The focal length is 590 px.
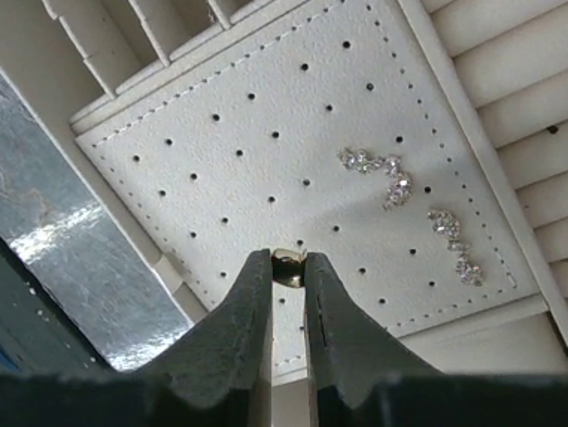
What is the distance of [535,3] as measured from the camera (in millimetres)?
131

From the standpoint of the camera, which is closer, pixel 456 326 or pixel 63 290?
pixel 456 326

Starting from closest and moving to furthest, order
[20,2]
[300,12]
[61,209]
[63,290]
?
[300,12] → [20,2] → [61,209] → [63,290]

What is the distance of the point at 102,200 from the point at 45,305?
0.622 ft

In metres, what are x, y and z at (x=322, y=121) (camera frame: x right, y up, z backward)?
(0.010, 0.024, -0.150)

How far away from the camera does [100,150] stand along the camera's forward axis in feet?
0.55

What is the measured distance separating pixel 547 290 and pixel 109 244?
8.34 inches

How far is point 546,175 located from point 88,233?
8.76 inches

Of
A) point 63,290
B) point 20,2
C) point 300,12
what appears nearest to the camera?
point 300,12

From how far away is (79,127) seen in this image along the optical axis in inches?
6.56

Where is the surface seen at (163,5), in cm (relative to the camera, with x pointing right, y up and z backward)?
(-3.4, 5.9, -16.3)

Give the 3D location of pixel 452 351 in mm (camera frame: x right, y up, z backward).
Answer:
(52, -42, -180)

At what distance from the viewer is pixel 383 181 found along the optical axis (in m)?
0.16

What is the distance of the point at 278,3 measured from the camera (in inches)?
5.35

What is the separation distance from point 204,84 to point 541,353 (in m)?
0.13

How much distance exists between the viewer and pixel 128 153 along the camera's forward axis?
0.546 ft

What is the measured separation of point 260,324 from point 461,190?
0.08 metres

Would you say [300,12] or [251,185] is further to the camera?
[251,185]

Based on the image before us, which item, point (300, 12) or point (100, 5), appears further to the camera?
point (100, 5)

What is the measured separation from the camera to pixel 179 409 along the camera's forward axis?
4.2 centimetres

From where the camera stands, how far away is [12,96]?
0.26m

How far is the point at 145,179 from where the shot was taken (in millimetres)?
171

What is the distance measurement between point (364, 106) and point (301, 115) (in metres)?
0.02
